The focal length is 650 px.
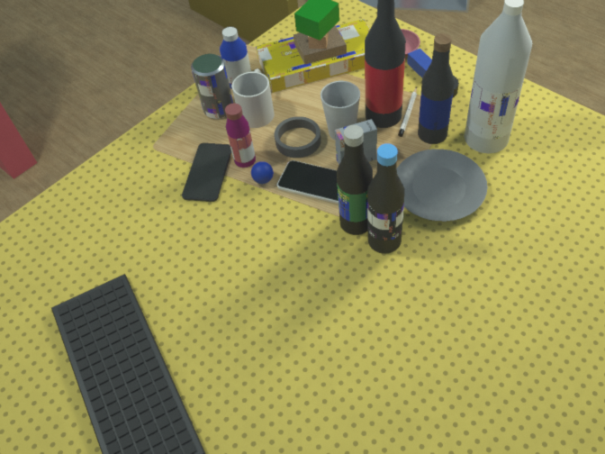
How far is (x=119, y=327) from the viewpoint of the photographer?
3.520 feet

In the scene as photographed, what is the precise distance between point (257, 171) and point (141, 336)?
1.202 ft

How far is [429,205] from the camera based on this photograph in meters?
1.181

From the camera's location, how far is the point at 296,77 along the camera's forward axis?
138.9 cm

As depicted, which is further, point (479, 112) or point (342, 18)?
point (342, 18)

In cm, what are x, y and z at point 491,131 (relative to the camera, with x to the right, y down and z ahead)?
(35.5, -18.1, 120.2)

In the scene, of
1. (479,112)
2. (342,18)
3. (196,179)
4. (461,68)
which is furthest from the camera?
(342,18)

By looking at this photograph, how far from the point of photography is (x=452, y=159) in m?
1.233

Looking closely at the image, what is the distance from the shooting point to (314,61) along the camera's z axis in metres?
1.392

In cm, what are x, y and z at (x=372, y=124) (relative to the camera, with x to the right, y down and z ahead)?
(13.0, -19.1, 120.4)

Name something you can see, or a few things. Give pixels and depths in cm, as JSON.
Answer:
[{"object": "bottle", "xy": [353, 183], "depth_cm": 104.8}, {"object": "block", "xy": [317, 18], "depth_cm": 132.1}, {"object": "keyboard", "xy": [123, 374], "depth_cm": 102.3}, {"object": "cup", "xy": [340, 98], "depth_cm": 128.4}]

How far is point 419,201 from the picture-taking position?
118.8 centimetres

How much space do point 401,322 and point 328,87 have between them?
48.4 cm

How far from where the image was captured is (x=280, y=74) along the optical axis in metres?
1.379

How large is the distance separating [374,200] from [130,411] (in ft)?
1.605

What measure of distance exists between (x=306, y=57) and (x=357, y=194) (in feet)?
1.450

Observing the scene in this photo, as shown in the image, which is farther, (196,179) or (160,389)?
(196,179)

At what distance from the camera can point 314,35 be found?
134.7cm
